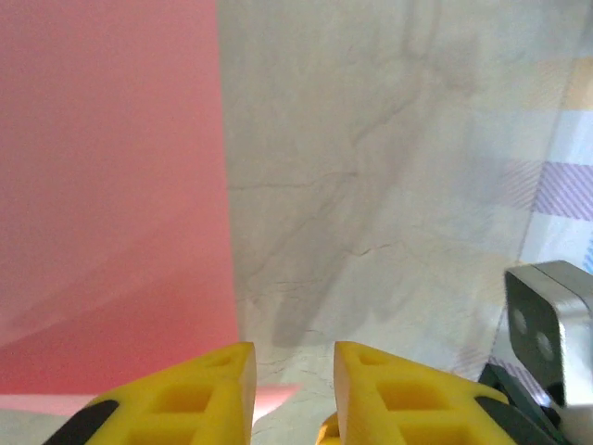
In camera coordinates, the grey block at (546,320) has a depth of 129 millimetres.
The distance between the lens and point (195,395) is 71 millimetres.
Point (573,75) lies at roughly 556 millimetres from the camera.
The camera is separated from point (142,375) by 136 millimetres.
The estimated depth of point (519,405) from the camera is 157 millimetres.
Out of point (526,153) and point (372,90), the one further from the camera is point (526,153).
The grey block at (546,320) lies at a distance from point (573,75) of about 607 millimetres.
